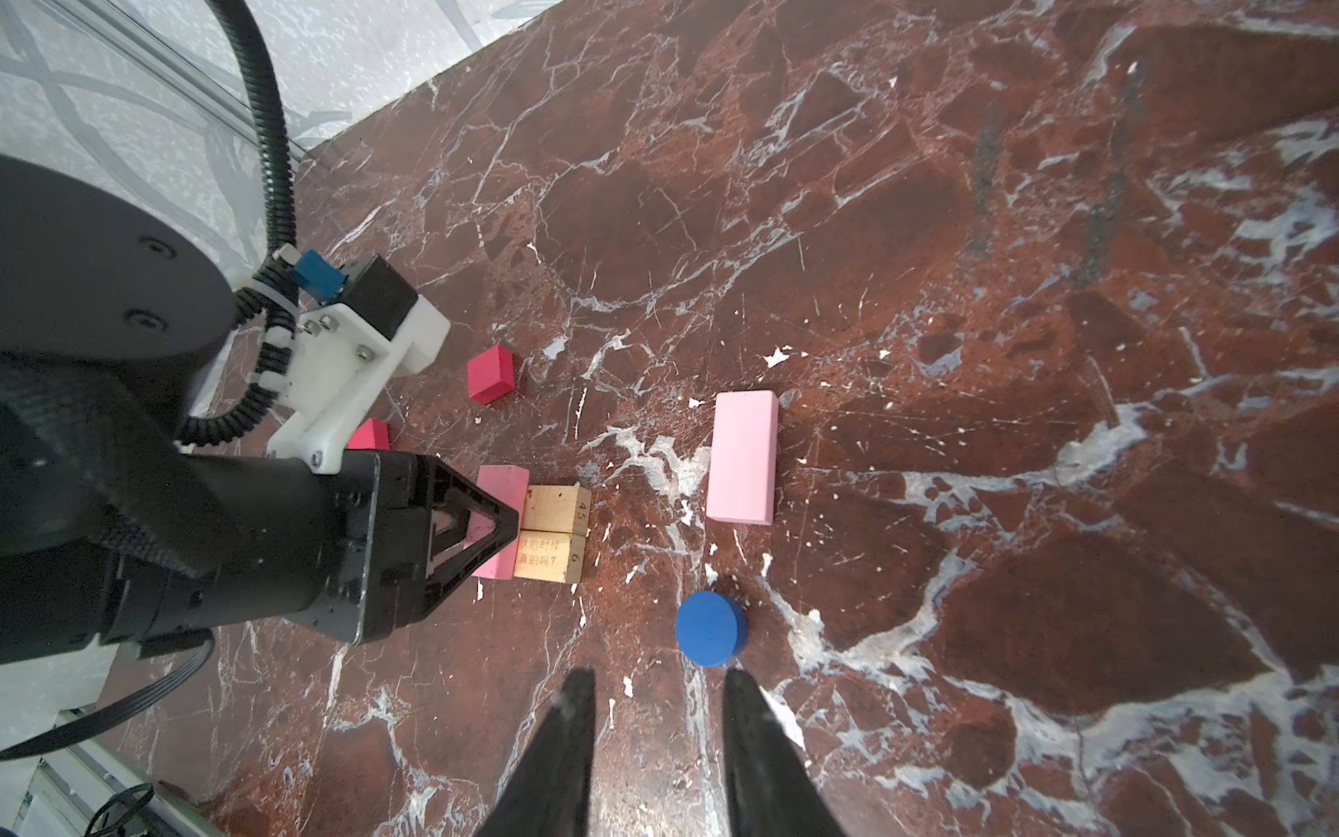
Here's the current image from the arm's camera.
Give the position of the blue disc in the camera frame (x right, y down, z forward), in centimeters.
2.5, 8.6, 21.3

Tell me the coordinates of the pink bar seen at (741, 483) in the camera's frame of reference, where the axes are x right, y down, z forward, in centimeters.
4.2, 2.8, 22.5

